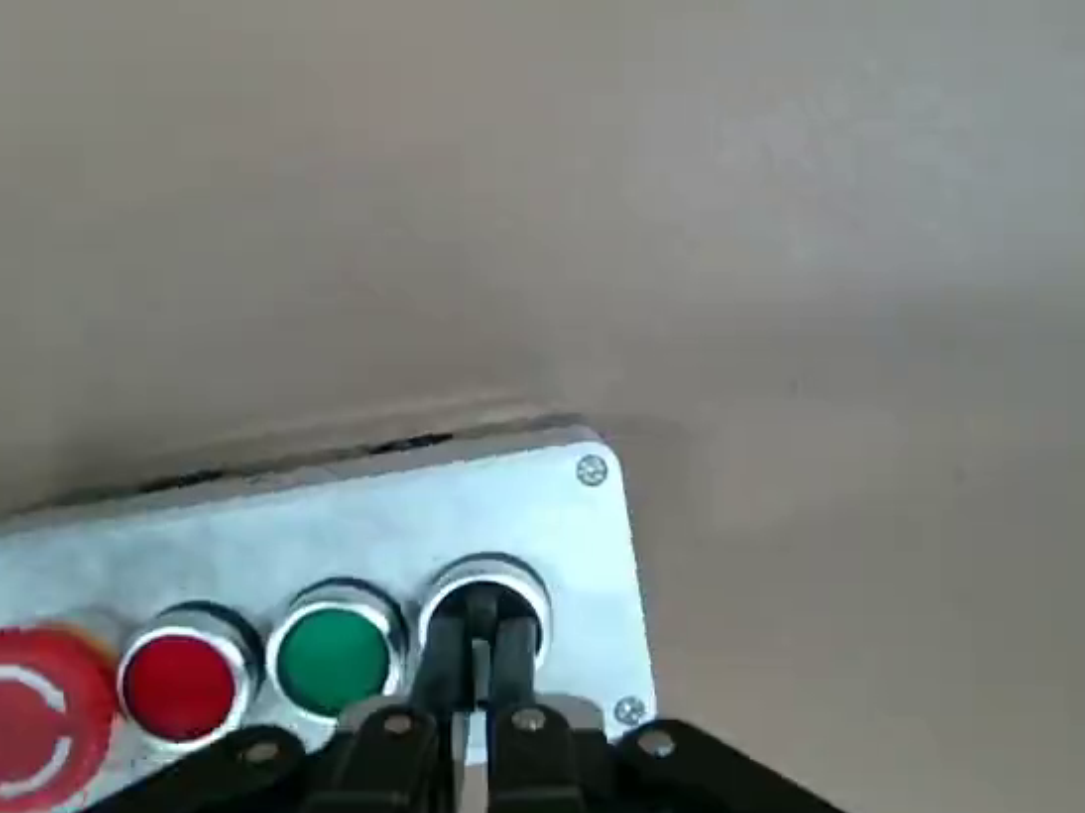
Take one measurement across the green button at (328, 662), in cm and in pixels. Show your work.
Physical span ≈ 2.4 cm
Edge pixels: (280, 687), (381, 635)
Span in pixels = √((381 - 280)² + (687 - 635)²) = 114 px
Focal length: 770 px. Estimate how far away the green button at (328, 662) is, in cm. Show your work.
Depth = focal length × physical span / span in pixels = 770 × 2.4 / 114 = 16.2 cm
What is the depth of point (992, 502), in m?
0.24
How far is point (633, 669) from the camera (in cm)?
17.5
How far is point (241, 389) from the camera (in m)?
0.23
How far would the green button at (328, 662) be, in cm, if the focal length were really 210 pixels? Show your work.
Depth = focal length × physical span / span in pixels = 210 × 2.4 / 114 = 4.4 cm
